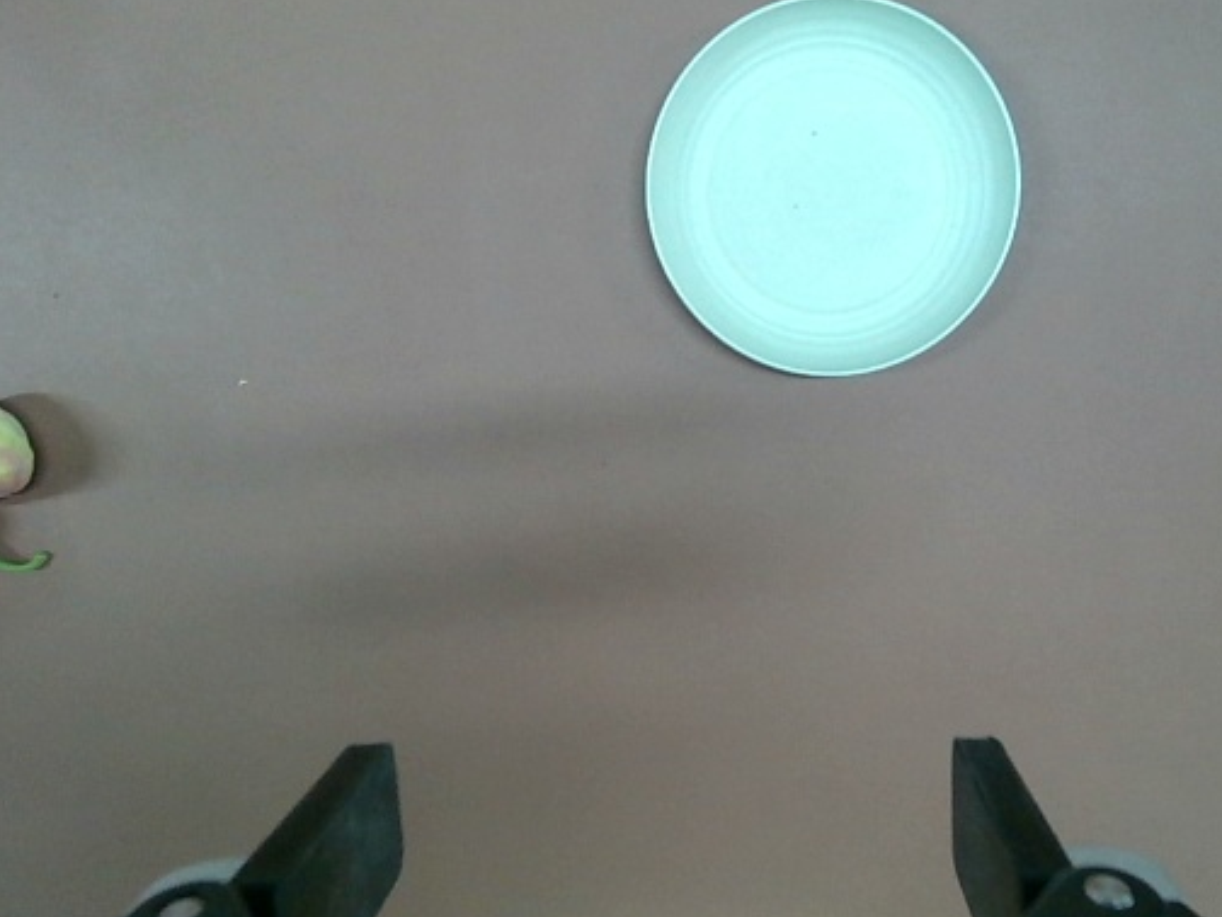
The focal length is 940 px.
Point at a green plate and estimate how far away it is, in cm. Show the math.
Location: (832, 163)
Opposite edges: (699, 319), (966, 51)
Size in the image = √((966 − 699)² + (319 − 51)²) = 378 px
Physical size ≈ 22.6 cm
Distance from the camera = focal length × physical size / size in the image = 940 × 22.6 / 378 = 56.2 cm
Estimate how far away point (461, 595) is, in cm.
62.2
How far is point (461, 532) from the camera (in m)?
0.616
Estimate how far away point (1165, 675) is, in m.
0.633
